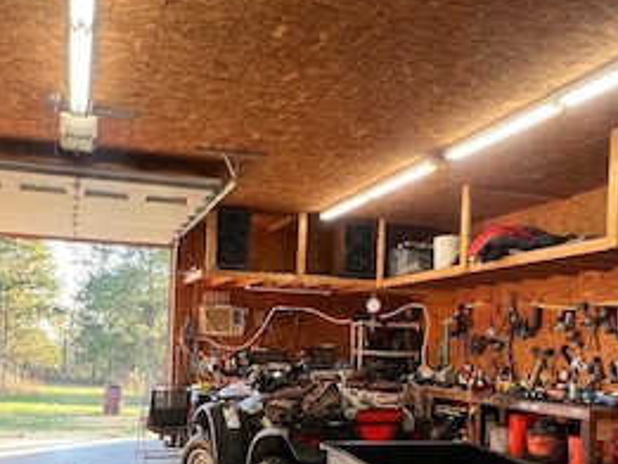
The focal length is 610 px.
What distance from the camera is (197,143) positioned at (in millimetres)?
5572

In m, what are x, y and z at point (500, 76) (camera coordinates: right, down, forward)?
(1.17, -0.93, 4.38)

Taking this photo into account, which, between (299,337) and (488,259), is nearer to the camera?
(488,259)

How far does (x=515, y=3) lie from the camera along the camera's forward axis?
11.6ft

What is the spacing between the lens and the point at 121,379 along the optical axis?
15.4 m

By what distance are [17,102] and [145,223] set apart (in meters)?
2.74

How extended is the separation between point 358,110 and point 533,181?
278 cm

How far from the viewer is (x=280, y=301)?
29.6ft

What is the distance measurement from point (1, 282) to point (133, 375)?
4157 millimetres

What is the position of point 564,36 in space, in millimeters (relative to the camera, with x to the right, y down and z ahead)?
(1359, -1013, 3875)

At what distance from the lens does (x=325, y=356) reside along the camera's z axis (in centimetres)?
810

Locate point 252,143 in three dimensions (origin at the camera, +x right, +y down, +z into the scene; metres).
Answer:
(-0.56, -0.73, 5.59)

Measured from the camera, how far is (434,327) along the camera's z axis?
28.9 feet

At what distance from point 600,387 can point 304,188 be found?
3.64m

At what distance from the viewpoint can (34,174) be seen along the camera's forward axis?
5.40 meters

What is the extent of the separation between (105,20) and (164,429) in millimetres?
4947

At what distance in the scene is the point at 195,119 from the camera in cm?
503

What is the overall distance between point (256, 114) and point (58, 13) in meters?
1.80

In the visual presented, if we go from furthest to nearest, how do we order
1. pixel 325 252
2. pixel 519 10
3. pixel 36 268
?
pixel 36 268, pixel 325 252, pixel 519 10

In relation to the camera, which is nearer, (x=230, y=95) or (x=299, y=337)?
(x=230, y=95)

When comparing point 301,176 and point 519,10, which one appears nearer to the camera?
point 519,10

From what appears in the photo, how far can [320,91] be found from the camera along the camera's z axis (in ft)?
15.0

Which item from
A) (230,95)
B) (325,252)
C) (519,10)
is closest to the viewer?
(519,10)
